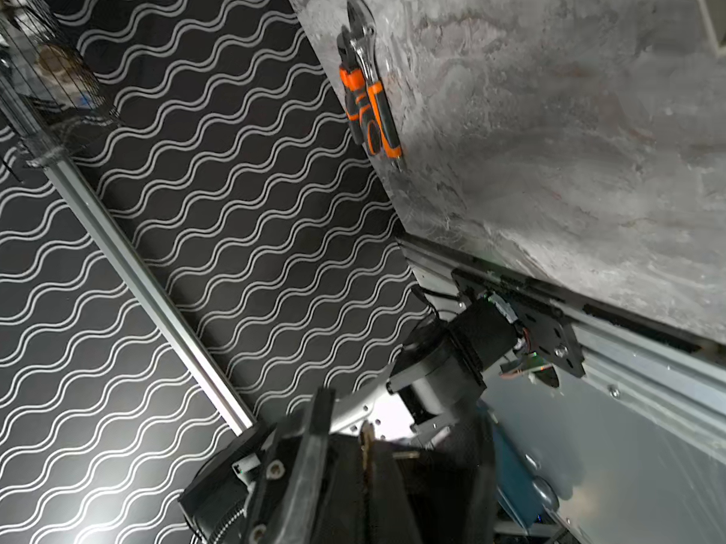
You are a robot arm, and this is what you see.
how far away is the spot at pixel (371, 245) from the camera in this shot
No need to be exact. 73 centimeters
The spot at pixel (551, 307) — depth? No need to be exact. 38 centimeters
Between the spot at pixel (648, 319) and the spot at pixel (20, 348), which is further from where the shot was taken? The spot at pixel (20, 348)
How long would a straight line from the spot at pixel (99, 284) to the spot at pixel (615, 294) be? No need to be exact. 66 centimeters
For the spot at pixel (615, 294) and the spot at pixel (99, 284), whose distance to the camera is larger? The spot at pixel (99, 284)
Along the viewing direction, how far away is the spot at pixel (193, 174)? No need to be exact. 63 centimeters
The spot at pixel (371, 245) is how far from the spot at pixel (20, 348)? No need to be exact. 55 centimeters
